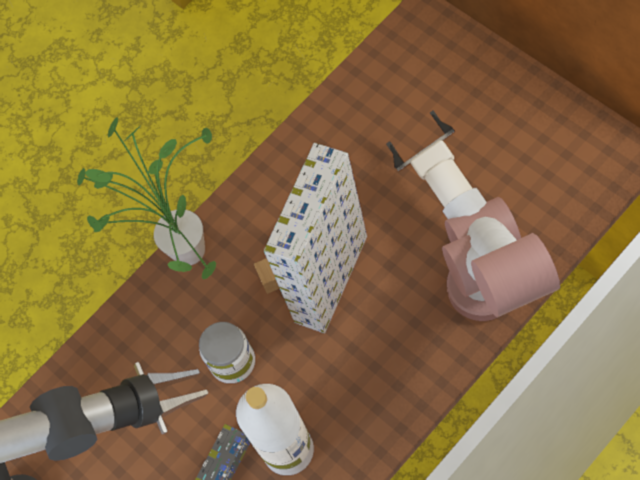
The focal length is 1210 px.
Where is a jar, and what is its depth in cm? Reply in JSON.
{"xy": [226, 352], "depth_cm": 204.2}
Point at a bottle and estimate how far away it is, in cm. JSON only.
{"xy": [275, 429], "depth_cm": 182.9}
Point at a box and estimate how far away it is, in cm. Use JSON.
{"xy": [317, 238], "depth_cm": 191.0}
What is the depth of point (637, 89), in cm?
213.0
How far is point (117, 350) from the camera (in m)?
2.182
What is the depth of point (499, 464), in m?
1.741
